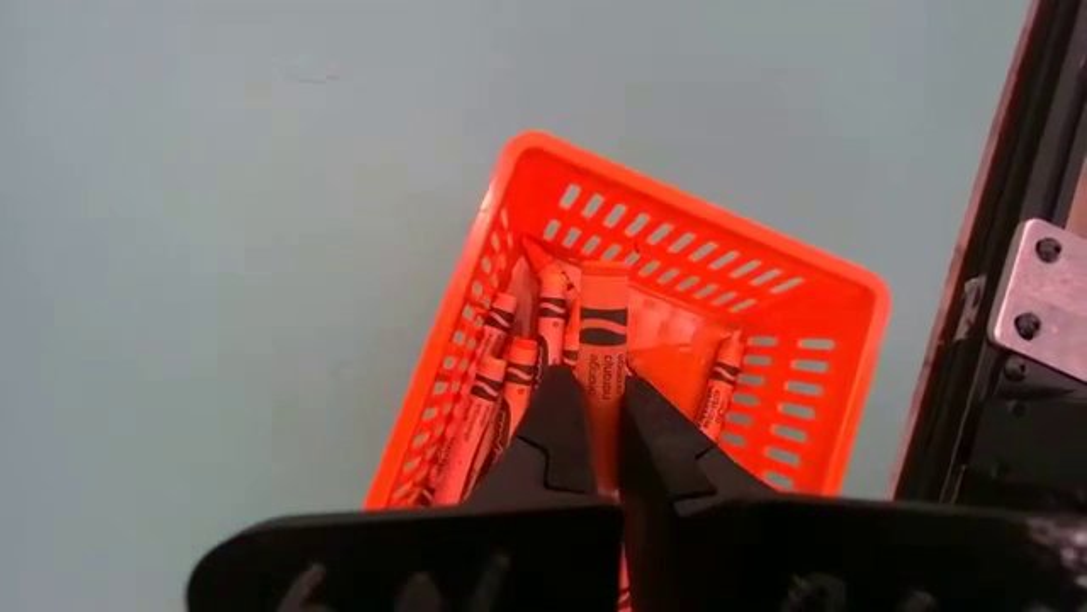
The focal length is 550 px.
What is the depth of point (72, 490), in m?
0.171
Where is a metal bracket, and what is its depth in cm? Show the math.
Pixel: (1036, 306)
Edges: (1036, 218), (1036, 361)
Span in pixels = 361 - 218 = 143 px
Real span ≈ 5.3 cm
Depth = focal length * real span / span in pixels = 550 * 5.3 / 143 = 20.4 cm
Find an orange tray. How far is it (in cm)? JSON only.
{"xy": [799, 368], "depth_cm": 17.2}
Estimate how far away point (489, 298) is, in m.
0.174
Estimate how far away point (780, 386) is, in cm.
17.7
